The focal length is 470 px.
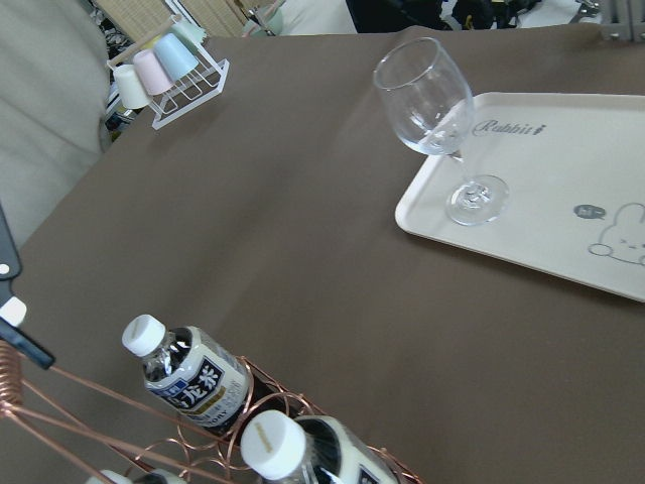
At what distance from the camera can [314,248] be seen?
2.261 feet

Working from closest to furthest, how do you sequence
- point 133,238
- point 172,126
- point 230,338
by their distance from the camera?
point 230,338, point 133,238, point 172,126

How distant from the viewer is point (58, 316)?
1.002 m

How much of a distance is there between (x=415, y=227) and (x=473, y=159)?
123 millimetres

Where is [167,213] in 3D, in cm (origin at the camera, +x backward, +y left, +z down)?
(-103.9, 34.7, -6.1)

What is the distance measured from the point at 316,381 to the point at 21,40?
131.9cm

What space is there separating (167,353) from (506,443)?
282mm

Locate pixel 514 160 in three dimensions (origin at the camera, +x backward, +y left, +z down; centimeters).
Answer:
(-57.9, -23.7, -9.9)

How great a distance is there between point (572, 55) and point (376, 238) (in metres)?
0.373

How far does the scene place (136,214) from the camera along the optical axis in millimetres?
1128

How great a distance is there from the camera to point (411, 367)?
1.569ft

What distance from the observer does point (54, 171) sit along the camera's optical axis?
1.370 meters

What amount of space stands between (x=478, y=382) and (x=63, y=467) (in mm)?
606

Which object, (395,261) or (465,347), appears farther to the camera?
(395,261)

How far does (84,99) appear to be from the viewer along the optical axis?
4.718ft

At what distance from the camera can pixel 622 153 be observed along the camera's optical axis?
502 millimetres

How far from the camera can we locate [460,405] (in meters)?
0.426

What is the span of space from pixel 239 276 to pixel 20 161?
92.7cm

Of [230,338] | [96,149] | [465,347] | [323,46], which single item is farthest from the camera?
[96,149]

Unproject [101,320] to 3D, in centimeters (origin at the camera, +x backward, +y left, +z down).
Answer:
(-89.2, 42.6, 15.3)

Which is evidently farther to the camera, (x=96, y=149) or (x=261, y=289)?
(x=96, y=149)

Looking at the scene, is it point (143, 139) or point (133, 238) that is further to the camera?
point (143, 139)

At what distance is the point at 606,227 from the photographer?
0.459 m
